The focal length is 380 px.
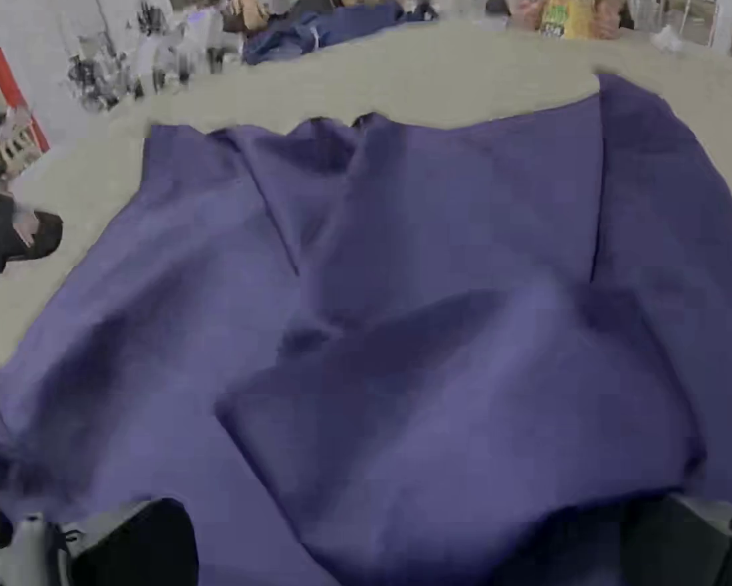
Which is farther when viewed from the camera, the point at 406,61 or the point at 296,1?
the point at 296,1

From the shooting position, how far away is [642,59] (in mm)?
444

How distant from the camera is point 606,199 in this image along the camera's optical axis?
20.6 centimetres

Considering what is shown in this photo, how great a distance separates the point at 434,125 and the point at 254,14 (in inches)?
51.32

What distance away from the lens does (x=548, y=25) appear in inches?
23.16

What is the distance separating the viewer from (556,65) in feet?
1.402

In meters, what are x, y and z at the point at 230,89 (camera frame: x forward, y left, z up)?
(0.657, 0.275, 0.399)

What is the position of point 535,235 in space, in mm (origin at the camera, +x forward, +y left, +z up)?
(197, -94, 33)

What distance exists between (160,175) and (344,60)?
1.347 ft

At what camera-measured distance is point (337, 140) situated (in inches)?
11.97

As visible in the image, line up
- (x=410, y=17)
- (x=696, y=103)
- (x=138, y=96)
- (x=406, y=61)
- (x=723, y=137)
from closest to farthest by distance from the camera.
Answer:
(x=723, y=137) < (x=696, y=103) < (x=406, y=61) < (x=410, y=17) < (x=138, y=96)

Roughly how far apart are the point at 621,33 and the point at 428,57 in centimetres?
52.4

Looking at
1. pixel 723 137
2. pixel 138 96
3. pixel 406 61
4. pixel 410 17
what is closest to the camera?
pixel 723 137

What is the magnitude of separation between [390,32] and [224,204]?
70.6cm

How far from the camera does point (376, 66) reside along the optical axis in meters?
0.527

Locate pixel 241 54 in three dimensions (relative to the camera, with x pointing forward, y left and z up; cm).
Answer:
(96.4, 38.8, 71.1)

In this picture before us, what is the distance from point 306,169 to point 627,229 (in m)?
0.232

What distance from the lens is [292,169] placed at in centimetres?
28.5

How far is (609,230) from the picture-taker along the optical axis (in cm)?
19.2

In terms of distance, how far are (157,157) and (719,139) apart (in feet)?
2.003

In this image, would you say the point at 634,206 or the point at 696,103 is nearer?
the point at 634,206

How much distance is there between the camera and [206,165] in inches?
13.48

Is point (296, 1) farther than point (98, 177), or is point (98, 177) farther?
point (296, 1)
